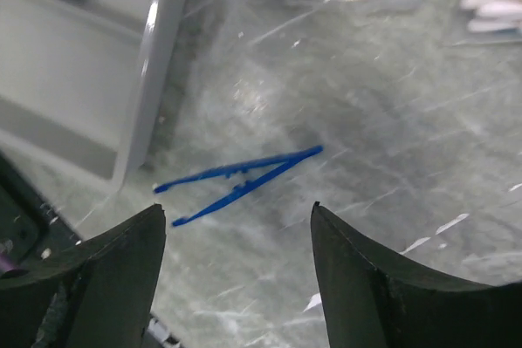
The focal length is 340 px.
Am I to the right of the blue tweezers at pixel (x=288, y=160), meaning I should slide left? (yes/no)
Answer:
no
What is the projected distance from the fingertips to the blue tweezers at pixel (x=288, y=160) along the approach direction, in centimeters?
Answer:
4.6
